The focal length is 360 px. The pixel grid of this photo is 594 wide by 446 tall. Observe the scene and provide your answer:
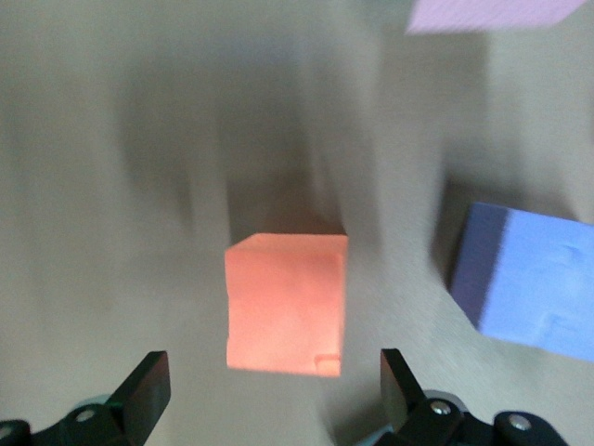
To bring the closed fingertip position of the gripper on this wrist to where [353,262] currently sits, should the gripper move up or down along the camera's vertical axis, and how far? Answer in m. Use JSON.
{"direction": "up", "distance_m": 0.035}

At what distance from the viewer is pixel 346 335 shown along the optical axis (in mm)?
236

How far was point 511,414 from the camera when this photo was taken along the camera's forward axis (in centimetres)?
9.8

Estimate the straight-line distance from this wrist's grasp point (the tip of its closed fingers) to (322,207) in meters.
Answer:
0.099

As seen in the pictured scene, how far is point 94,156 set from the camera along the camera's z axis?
0.252 metres

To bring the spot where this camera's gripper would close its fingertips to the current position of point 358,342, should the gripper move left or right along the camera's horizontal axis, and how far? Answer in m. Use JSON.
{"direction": "right", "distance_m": 0.050}

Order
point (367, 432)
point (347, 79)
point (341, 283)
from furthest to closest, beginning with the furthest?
point (367, 432)
point (347, 79)
point (341, 283)

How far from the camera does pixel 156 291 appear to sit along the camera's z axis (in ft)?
0.837

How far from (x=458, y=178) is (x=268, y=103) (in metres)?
0.125

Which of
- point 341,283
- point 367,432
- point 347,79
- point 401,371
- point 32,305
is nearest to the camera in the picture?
point 401,371

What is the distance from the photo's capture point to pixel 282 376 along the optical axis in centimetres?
24.6

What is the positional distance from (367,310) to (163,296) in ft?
0.466

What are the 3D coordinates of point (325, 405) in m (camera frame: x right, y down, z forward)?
(0.018, 0.123, 0.243)

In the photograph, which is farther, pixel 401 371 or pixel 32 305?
pixel 32 305

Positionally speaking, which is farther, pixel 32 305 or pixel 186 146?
pixel 32 305

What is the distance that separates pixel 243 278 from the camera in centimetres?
18.0

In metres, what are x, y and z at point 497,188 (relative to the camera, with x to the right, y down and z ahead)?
(0.118, -0.021, 0.211)

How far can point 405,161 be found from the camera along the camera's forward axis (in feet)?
0.716

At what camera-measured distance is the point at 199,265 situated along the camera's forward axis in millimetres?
248

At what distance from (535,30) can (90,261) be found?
0.323m

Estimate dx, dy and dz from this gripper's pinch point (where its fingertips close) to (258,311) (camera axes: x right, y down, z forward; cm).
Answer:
(-1.0, -1.6, 1.7)

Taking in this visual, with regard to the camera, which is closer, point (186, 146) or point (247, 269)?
point (247, 269)

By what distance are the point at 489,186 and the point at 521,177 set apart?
0.059ft

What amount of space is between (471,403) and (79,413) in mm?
221

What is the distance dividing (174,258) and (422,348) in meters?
0.177

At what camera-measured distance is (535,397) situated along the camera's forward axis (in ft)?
0.719

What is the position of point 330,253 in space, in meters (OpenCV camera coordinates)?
(0.015, 0.014, 0.175)
